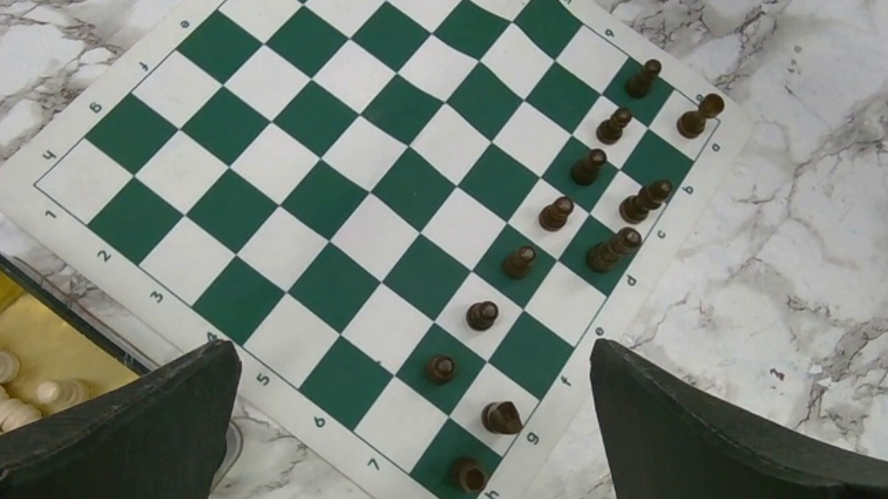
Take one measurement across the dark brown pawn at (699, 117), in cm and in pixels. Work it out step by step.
Real size ≈ 3.1 cm
Edge pixels: (681, 132), (722, 100)
Size in the image = √((722 − 681)² + (132 − 100)²) = 52 px
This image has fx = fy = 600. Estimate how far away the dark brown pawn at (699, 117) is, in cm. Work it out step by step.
Depth = focal length × real size ÷ size in the image = 600 × 3.1 ÷ 52 = 35.8 cm
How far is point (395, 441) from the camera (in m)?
0.317
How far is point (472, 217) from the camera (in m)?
0.352
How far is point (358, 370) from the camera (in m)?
0.323
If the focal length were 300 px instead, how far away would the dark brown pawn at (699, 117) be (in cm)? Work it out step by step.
Depth = focal length × real size ÷ size in the image = 300 × 3.1 ÷ 52 = 17.9 cm
